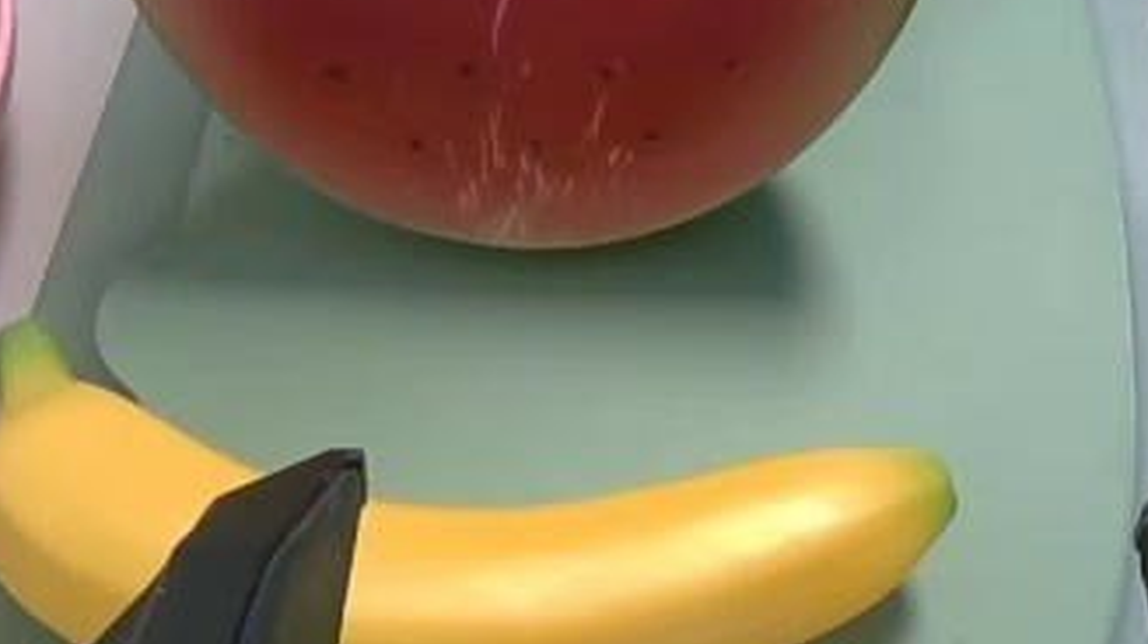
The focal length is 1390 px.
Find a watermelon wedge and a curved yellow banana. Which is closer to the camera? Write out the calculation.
Watermelon wedge: pixel (516, 71), depth: about 20.9 cm
Curved yellow banana: pixel (502, 621), depth: about 18.3 cm
Comparison: 18.3 < 20.9
Answer: curved yellow banana
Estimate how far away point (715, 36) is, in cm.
20.6
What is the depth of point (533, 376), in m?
0.231
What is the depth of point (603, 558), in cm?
18.8
